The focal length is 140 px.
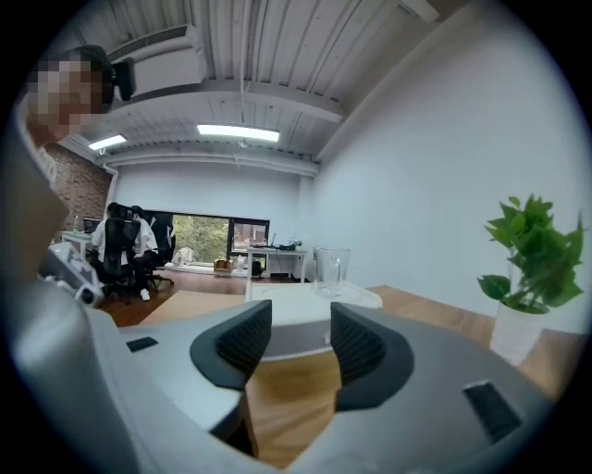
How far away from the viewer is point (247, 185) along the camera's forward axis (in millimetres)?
3195

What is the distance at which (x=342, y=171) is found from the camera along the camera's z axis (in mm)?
1896

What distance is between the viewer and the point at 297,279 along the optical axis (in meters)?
3.131

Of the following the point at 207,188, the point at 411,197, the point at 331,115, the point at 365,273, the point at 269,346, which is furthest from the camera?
the point at 207,188

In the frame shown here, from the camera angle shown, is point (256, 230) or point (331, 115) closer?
point (331, 115)

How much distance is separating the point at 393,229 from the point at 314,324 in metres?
1.220

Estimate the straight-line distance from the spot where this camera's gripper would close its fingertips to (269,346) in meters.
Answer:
0.126

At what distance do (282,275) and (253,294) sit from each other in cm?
319.7

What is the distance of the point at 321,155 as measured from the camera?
2553mm

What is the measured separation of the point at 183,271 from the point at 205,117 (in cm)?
327.3

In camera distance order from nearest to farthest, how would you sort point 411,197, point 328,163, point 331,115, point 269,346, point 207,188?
point 269,346
point 411,197
point 331,115
point 328,163
point 207,188

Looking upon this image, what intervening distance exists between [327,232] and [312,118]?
201.3 centimetres

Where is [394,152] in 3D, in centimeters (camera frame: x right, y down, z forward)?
(89.7, -75.8, 101.0)

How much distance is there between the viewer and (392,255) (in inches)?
41.88

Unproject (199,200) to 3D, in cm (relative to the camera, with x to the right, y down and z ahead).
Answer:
(-235.8, -85.4, 297.0)

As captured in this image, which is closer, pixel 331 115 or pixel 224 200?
pixel 331 115

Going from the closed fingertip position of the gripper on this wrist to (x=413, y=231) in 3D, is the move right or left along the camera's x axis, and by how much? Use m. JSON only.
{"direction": "right", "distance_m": 0.901}

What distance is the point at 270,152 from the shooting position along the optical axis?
9.776 ft

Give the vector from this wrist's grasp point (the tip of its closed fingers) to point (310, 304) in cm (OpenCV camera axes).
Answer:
(3.2, 6.9, 12.6)

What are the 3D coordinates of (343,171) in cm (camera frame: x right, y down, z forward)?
(68.9, -92.3, 186.9)

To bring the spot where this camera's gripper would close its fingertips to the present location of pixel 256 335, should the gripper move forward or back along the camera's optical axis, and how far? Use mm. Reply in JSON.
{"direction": "back", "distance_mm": 32}

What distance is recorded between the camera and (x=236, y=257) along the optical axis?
10.931ft

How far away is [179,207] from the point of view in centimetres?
286.9

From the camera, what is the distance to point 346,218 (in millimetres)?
1788

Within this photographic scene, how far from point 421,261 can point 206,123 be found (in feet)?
9.323

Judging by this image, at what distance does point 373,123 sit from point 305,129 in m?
1.504

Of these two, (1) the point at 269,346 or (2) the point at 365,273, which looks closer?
(1) the point at 269,346
